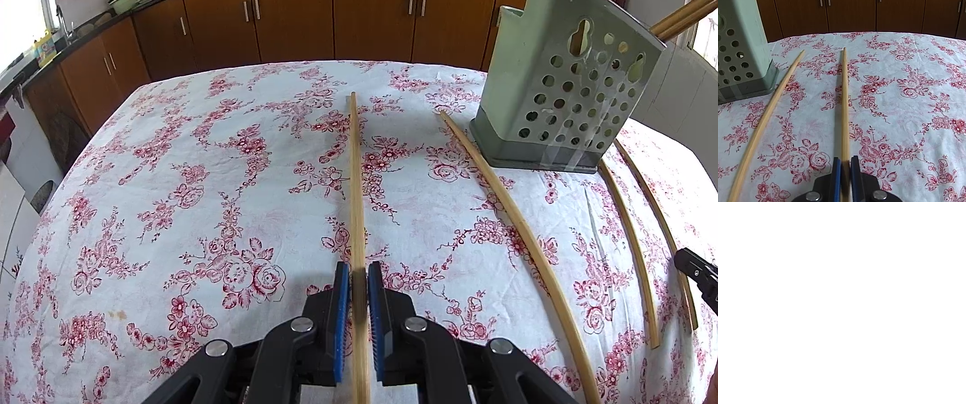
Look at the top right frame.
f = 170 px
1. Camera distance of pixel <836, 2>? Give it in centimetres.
114.7 cm
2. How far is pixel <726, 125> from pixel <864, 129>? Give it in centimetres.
15.7 cm
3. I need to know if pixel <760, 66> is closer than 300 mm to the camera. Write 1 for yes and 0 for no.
1
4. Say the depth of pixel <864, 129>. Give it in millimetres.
152 mm
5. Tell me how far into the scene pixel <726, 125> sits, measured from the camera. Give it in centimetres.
16.7 cm
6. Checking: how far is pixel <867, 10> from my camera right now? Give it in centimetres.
120.4 cm
